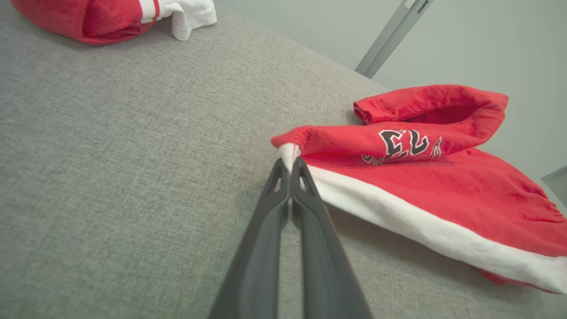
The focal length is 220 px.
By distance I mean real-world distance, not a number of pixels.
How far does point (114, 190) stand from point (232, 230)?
6.5 centimetres

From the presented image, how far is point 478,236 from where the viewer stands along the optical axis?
0.421 ft

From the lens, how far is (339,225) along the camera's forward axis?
147mm

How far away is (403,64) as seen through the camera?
66.3cm

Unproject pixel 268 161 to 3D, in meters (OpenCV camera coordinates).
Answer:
(-0.010, 0.006, 0.155)

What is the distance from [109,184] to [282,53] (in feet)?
0.786

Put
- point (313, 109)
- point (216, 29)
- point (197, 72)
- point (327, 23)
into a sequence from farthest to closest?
point (327, 23) > point (216, 29) > point (313, 109) > point (197, 72)

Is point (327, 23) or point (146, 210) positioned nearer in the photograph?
point (146, 210)

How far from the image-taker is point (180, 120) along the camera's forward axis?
14.8 cm

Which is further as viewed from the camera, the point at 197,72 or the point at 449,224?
the point at 197,72

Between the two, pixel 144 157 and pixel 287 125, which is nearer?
pixel 144 157

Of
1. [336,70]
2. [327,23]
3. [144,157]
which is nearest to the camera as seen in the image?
[144,157]

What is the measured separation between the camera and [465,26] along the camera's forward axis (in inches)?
22.32

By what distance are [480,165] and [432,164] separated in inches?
3.08

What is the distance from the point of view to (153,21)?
6.92 inches

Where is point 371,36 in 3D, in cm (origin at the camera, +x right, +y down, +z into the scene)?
(25.3, -33.4, 61.1)

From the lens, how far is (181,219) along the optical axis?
113 mm

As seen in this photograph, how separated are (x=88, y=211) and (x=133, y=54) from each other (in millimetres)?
130

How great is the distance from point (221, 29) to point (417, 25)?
23.28 inches

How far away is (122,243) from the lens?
0.323 feet

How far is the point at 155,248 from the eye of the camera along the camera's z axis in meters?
0.102

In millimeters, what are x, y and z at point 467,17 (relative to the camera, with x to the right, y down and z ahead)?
(492, -363, 551)

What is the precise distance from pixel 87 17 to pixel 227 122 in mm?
119
